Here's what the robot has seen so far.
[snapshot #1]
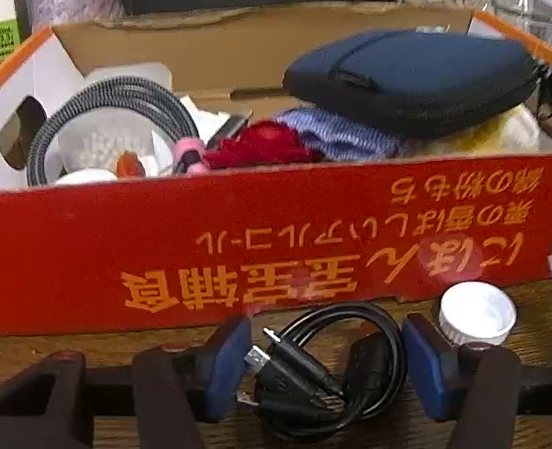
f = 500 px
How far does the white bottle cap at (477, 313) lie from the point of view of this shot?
about 7.1 inches
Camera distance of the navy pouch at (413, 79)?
about 6.7 inches
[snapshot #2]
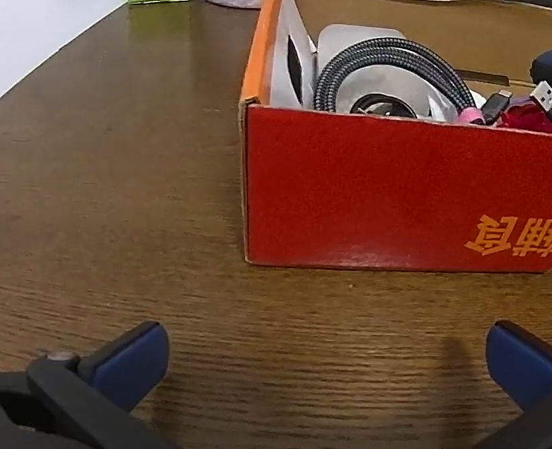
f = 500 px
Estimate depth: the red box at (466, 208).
about 6.9 inches
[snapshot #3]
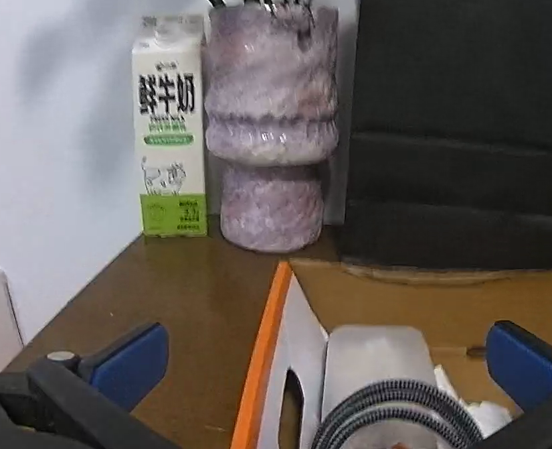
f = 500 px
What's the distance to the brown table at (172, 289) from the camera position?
about 17.5 inches
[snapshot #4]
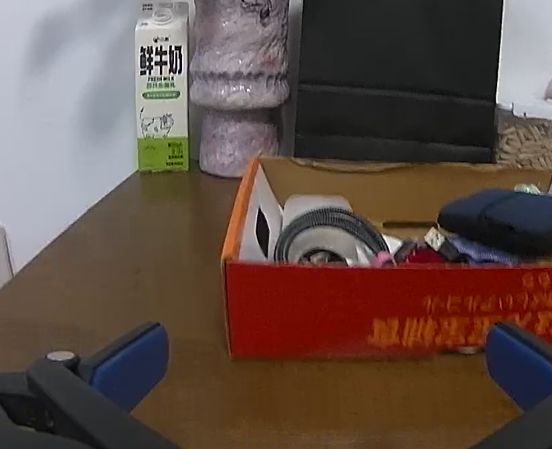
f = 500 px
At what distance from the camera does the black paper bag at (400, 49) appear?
about 22.9 inches
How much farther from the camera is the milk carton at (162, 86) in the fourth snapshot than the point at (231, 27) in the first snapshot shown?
12.2 inches
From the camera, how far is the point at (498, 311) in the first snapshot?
about 7.1 inches
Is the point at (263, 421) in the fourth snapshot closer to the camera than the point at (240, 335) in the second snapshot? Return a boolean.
false
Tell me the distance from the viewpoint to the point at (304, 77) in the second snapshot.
about 11.1 inches
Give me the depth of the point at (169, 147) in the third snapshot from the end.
about 10.8 inches
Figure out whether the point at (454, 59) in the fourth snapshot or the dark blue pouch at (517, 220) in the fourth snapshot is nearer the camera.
the dark blue pouch at (517, 220) in the fourth snapshot
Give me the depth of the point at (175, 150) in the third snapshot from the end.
about 10.8 inches
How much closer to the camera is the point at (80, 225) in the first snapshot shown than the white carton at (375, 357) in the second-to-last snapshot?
5.1 inches
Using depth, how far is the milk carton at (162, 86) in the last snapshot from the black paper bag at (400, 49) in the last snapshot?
about 12.5 inches
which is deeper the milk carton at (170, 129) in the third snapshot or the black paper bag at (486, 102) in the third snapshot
the milk carton
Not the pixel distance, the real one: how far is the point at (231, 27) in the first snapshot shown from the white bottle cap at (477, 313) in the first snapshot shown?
about 10.3 inches
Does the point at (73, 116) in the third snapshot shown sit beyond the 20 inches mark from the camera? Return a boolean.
true
